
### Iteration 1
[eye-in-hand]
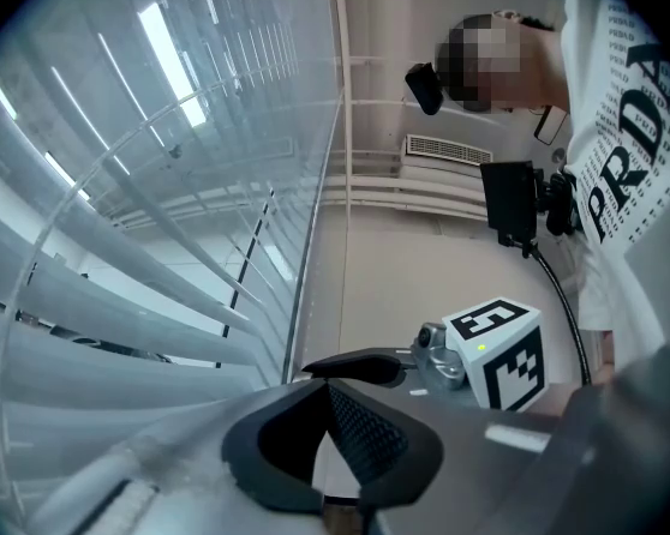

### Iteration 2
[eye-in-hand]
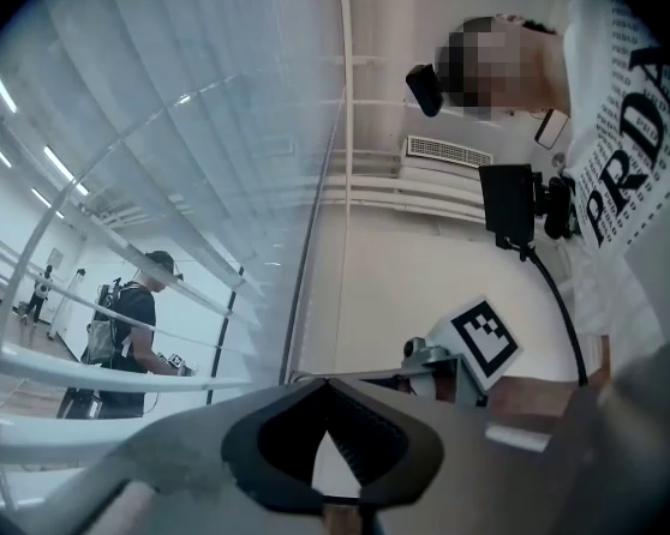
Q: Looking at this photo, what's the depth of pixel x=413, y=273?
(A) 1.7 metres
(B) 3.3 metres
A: (A) 1.7 metres
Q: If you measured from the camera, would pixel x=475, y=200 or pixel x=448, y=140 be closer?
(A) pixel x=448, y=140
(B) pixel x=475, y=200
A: (A) pixel x=448, y=140
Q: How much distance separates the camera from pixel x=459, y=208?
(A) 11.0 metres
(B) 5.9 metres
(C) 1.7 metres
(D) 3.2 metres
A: (C) 1.7 metres
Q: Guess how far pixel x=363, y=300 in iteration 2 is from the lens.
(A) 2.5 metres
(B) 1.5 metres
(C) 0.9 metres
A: (B) 1.5 metres
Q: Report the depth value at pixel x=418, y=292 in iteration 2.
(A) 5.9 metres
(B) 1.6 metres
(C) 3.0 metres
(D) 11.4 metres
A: (B) 1.6 metres
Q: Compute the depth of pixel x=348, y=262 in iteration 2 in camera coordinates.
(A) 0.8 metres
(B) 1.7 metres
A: (B) 1.7 metres
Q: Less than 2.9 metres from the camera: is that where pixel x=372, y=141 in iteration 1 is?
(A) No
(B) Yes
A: (B) Yes
